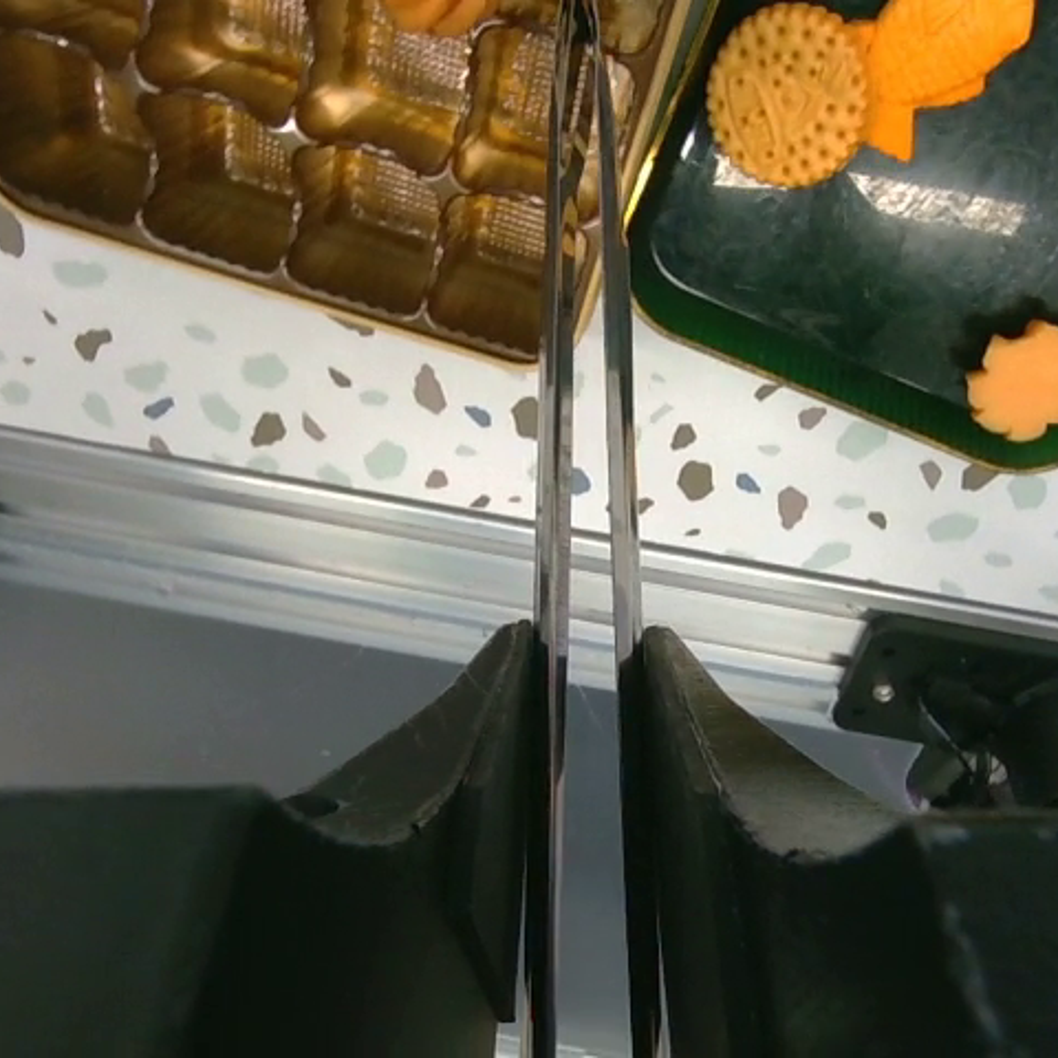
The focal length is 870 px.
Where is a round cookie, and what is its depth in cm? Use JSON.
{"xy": [787, 82], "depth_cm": 24.0}
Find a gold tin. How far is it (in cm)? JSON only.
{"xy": [311, 153], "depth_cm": 24.4}
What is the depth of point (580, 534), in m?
0.371
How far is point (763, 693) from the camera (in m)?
0.417
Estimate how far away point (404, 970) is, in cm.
5.9
